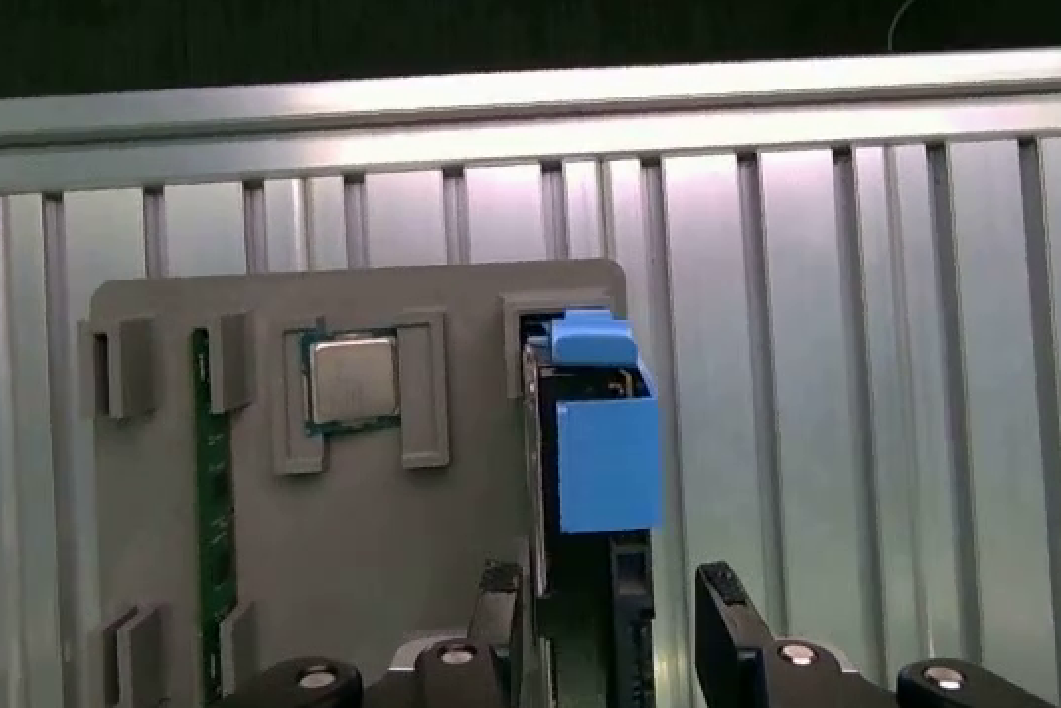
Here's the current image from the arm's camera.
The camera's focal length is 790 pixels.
What would you say the width of the processor chip at (348, 380) is (inches)? Return JSON.
Answer: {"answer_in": 1.3}
Can you tell how far the processor chip at (348, 380) is from the camera (inches)? Return JSON.
Answer: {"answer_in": 11.5}
The green memory stick at (217, 530) is how far from the disk at (593, 438) (inches)? Return JSON.
Answer: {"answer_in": 7.7}
